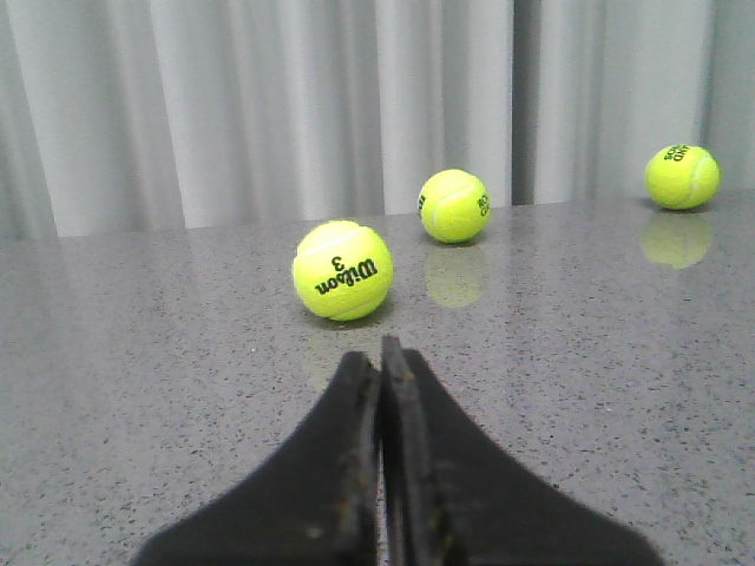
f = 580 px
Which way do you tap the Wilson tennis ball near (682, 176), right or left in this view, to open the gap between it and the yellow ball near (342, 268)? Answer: right
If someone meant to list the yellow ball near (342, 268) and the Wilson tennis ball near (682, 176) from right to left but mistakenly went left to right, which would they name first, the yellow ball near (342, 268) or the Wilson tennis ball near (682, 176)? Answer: the yellow ball
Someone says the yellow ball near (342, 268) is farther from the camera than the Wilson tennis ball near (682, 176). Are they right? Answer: no
